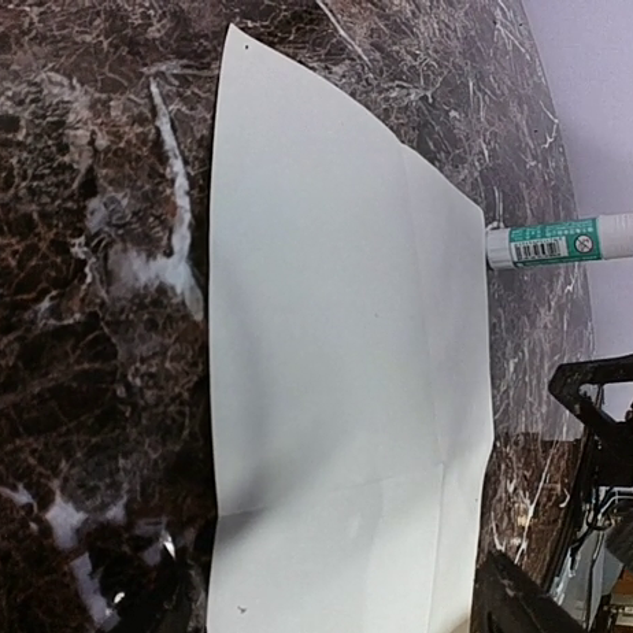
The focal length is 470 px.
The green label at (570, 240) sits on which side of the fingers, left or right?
Right

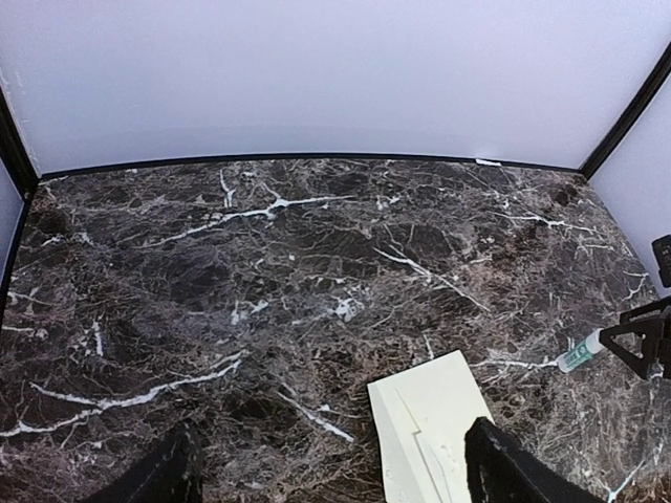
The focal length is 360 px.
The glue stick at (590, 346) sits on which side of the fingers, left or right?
Right

